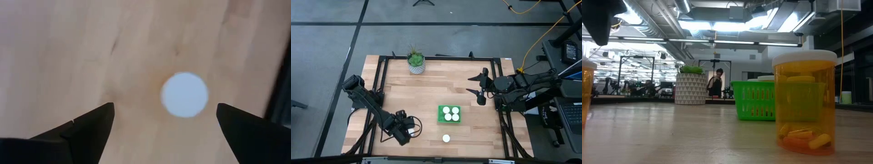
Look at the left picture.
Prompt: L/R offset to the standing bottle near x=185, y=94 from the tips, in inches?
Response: right: 1.1 inches

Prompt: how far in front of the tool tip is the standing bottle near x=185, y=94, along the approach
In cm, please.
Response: 3.9 centimeters

